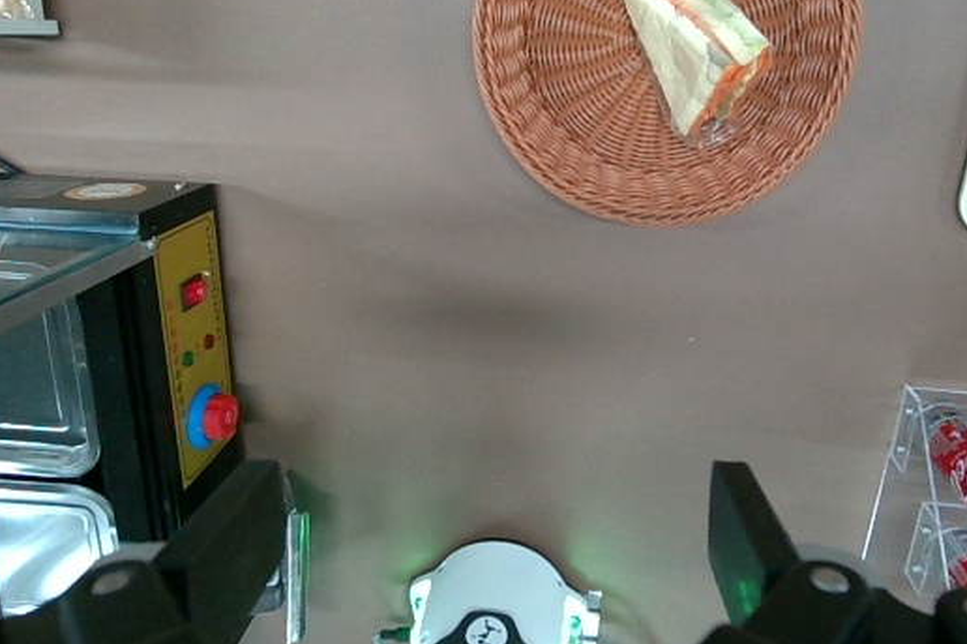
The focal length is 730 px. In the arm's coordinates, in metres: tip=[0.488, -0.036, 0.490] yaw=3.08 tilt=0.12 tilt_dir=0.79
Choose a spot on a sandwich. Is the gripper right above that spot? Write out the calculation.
Sandwich: pixel (707, 51)
Going straight down, the gripper lands at: (581, 163)
Offset right in the picture ≈ 0.089 m
Offset up in the picture ≈ 0.091 m
Picture right, in the arm's axes = (cos(yaw), sin(yaw)) = (cos(3.08), sin(3.08)) = (-0.998, 0.062)
Picture up, in the arm's axes = (-sin(yaw), cos(yaw)) = (-0.062, -0.998)
Move = offset right · picture right + offset up · picture up = 0.089 · (-0.998, 0.062) + 0.091 · (-0.062, -0.998) = (-0.094, -0.085) m
Target = tip + move = (0.488, -0.036) + (-0.094, -0.085) = (0.394, -0.121) m
Length of the move = √((-0.094)² + (-0.085)²) = 0.127 m
Lined up (within 0.02 m)? 0.127 ≥ 0.02, so no
